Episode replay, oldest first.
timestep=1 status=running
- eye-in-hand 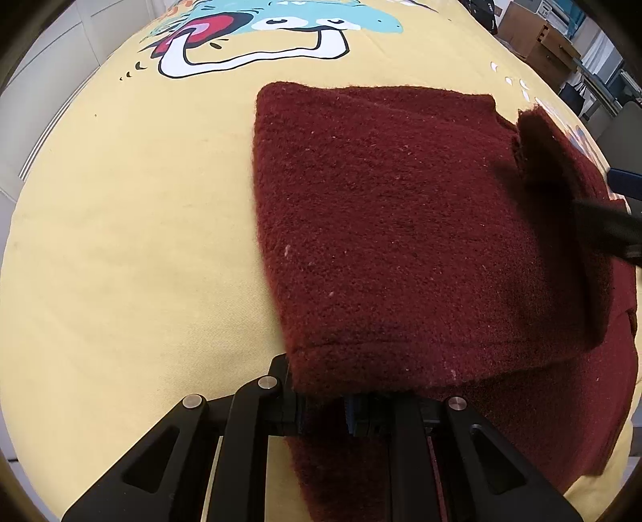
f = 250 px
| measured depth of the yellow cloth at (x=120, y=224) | 12.8 centimeters |
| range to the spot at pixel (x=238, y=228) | 13.1 centimeters |
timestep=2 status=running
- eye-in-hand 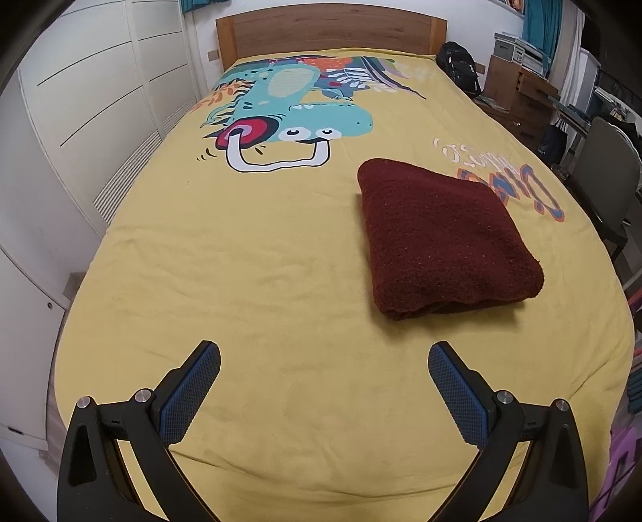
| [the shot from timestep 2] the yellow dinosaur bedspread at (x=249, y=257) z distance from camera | 35.2 centimeters |
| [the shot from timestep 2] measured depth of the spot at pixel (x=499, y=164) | 51.1 centimeters |
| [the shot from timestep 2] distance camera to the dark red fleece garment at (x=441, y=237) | 26.9 centimeters |
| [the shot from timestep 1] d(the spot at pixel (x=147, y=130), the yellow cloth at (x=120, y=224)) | 10.3 centimeters |
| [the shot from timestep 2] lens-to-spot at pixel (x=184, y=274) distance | 34.1 centimeters |
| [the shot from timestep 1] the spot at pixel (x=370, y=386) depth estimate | 7.3 centimeters |
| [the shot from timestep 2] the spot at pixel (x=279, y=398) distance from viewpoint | 25.3 centimeters |
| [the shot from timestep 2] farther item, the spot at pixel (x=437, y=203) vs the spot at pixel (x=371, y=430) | the spot at pixel (x=437, y=203) |
